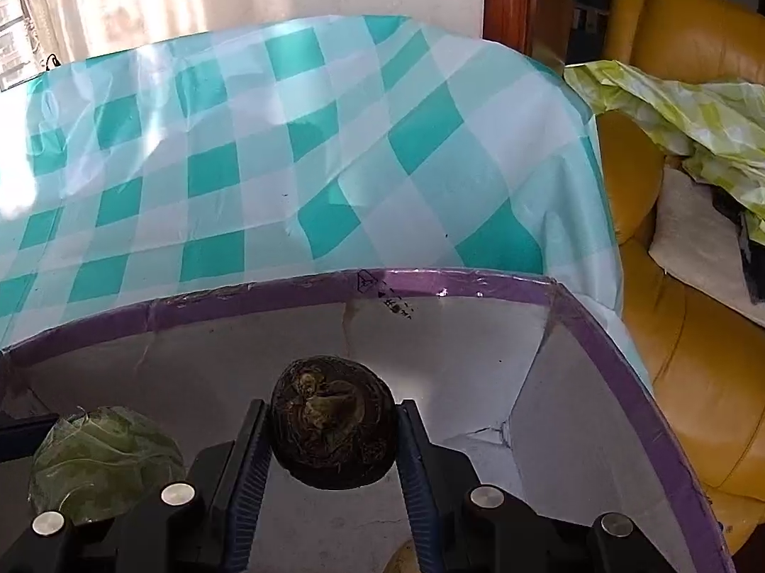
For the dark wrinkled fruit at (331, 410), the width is 33 millimeters.
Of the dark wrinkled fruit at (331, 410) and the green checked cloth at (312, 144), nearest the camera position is the dark wrinkled fruit.
